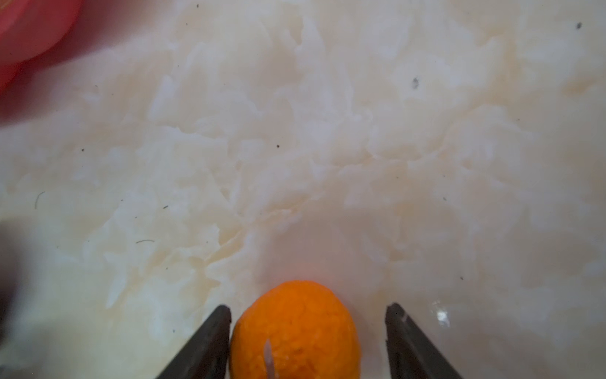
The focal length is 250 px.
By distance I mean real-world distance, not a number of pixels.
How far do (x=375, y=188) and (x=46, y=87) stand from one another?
0.627 feet

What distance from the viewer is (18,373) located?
13.7cm

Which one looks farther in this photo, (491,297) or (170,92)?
(170,92)

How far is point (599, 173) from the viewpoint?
0.105 m

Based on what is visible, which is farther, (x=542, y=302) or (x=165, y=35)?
(x=165, y=35)

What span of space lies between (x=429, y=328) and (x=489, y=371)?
0.029m

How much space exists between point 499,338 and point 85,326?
198 mm

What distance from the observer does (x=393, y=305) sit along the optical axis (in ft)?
0.319

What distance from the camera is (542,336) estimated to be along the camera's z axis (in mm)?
105

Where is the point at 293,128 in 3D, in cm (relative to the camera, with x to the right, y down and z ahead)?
(-0.5, -2.9, 12.3)

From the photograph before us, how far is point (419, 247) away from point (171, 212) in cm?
12.2

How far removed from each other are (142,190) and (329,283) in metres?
0.106

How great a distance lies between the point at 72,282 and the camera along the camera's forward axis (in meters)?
0.135

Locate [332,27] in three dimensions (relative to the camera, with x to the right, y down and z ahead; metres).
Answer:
(0.015, -0.077, 0.122)

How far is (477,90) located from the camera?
0.368 ft

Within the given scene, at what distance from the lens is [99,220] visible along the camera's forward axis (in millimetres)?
134

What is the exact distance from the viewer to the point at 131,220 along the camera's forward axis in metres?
0.132

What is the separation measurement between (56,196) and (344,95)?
6.48 inches

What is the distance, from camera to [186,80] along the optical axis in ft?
0.430

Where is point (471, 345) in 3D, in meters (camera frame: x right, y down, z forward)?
(0.073, 0.063, 0.109)

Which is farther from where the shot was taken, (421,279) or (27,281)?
(27,281)
